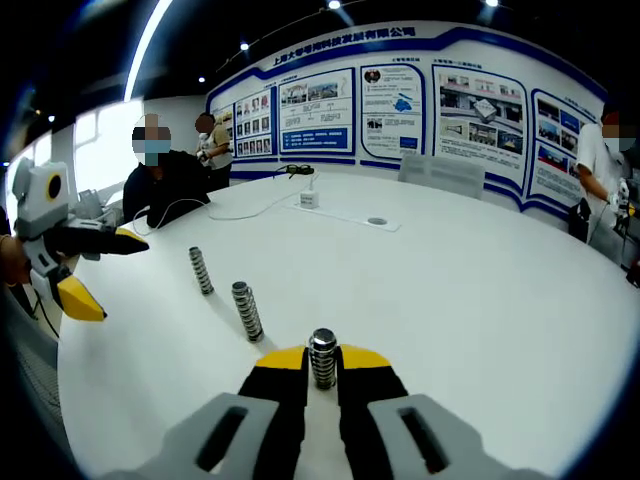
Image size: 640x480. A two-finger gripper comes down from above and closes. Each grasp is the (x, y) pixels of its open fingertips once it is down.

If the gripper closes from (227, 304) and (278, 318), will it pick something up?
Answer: Yes

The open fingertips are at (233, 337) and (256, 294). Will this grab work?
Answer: Yes

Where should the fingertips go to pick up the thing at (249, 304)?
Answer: [[227, 320], [268, 309]]

